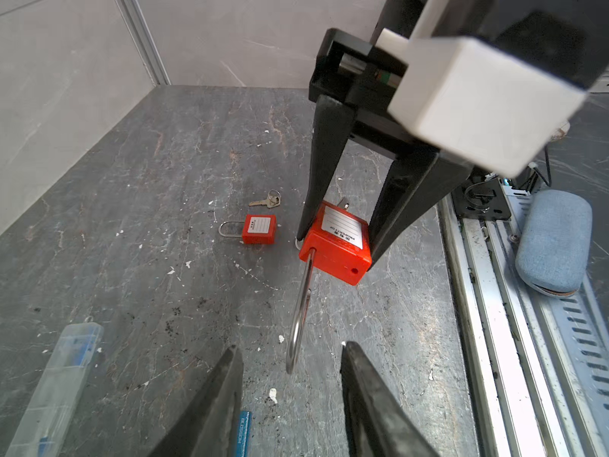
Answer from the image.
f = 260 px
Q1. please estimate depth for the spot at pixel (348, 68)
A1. About 129 mm.

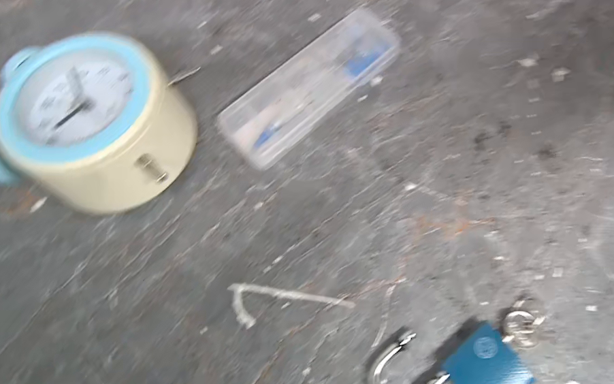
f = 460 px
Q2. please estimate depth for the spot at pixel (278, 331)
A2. About 263 mm.

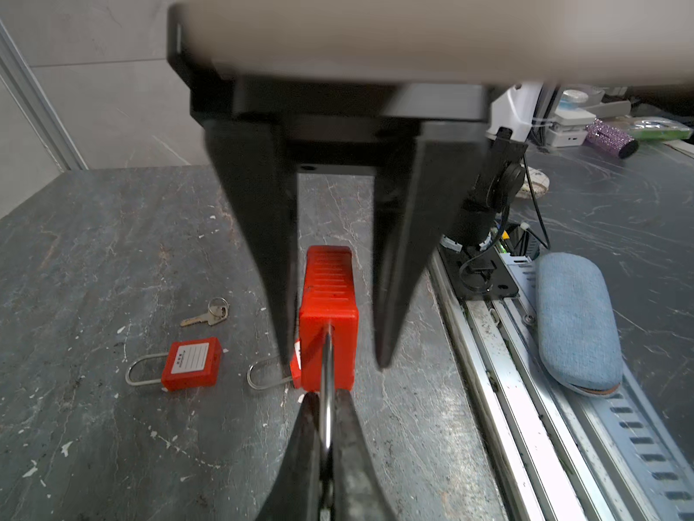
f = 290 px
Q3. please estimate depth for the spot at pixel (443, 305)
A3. About 355 mm.

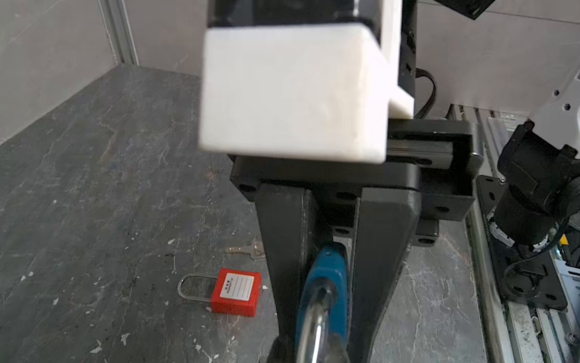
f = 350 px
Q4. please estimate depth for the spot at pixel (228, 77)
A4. About 60 mm.

